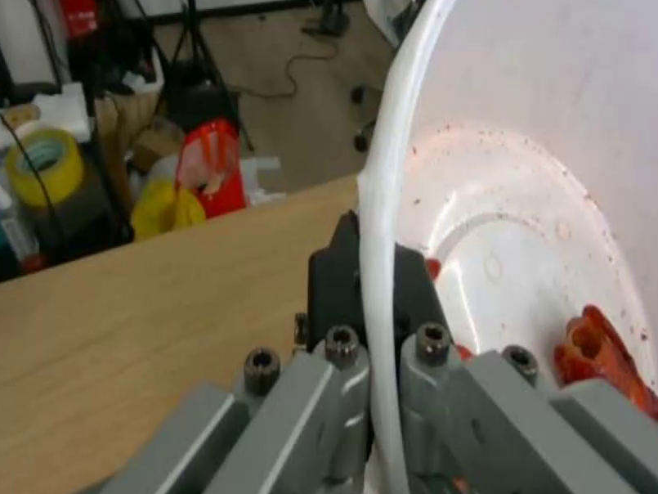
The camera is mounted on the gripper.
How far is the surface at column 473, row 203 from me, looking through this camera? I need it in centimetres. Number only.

19.5

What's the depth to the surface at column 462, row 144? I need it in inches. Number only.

7.6

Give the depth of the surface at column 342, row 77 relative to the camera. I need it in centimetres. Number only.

239.2

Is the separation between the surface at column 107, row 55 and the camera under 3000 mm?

yes

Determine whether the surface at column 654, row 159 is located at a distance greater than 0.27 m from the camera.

no

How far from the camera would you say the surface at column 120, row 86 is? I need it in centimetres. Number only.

174.3

